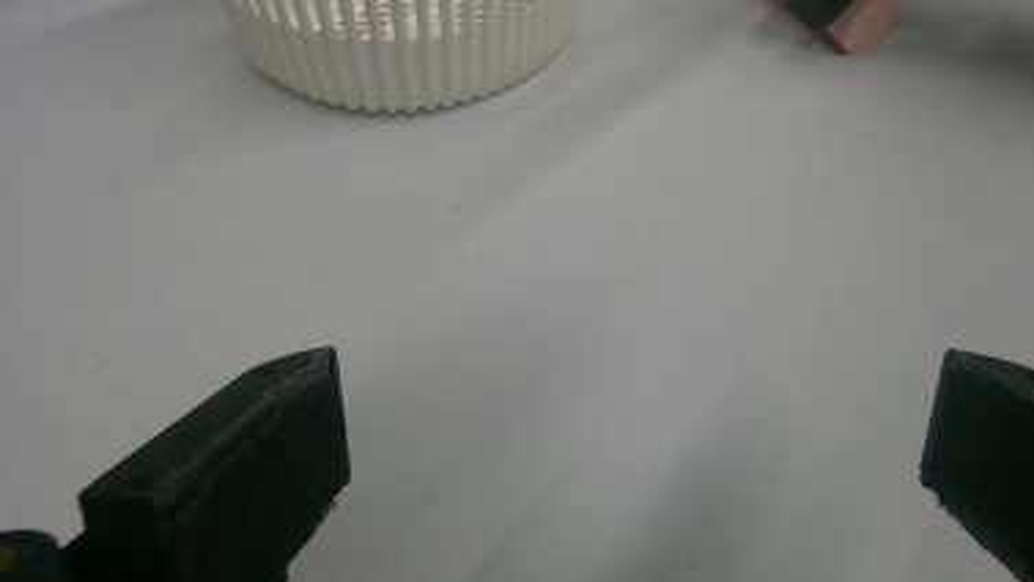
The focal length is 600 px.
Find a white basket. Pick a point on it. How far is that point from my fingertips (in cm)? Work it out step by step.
Where the fingertips would meet: at (632, 369), depth ≈ 11.4 cm
White basket: at (434, 53), depth ≈ 20.9 cm
Forward = object depth − fingertip depth = 20.9 − 11.4 = 9.5 cm
Right of the fingertips ≈ -6.1 cm
Down from the fingertips ≈ -10.5 cm
Straight-line distance = √(forward² + right² + down²) = √(9.5² + (-6.1)² + (-10.5)²) = 15.4 cm
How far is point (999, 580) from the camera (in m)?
0.15
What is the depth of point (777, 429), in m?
0.17
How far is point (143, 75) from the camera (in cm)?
22.8
